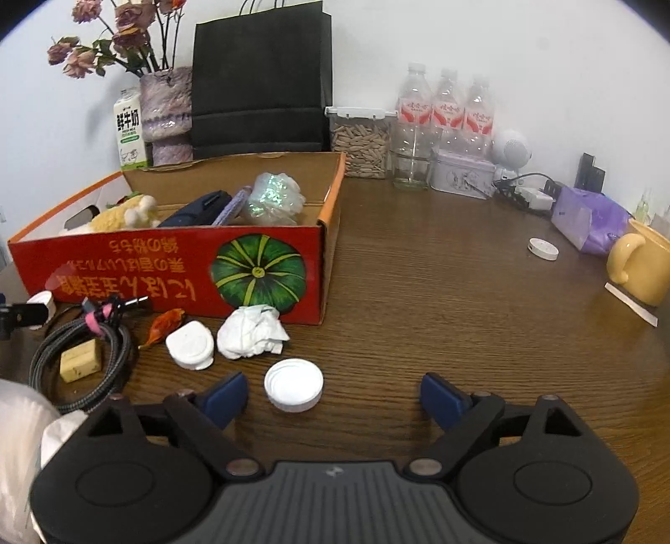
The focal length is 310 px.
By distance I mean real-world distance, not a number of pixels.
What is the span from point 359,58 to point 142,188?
1.509 feet

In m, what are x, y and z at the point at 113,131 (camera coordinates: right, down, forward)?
(-0.604, -0.465, 0.589)

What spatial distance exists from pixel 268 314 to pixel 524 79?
669mm

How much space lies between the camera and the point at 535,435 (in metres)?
0.061

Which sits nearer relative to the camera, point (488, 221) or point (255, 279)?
point (255, 279)

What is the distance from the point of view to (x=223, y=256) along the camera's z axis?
0.173 m

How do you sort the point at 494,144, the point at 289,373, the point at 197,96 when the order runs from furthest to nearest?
the point at 494,144 > the point at 197,96 > the point at 289,373

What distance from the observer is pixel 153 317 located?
205 millimetres

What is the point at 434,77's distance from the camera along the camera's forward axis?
0.458 m

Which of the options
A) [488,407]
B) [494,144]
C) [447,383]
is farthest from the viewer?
[494,144]

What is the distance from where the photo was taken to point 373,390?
166 mm

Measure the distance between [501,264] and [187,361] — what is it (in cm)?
29.2

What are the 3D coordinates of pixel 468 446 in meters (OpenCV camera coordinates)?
(0.031, 0.034, 0.063)

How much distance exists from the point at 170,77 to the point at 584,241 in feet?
2.443

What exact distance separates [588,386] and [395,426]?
0.483 ft

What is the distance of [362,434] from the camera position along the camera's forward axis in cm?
14.4

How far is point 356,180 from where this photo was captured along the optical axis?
502 millimetres

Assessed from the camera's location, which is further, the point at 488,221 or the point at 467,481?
the point at 488,221

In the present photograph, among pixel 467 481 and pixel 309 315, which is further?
pixel 309 315

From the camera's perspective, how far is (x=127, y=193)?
364 mm

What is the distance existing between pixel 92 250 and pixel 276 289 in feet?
0.477

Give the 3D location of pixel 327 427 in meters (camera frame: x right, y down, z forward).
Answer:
(-0.004, 0.063, 0.147)

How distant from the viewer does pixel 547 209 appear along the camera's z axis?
0.459 meters
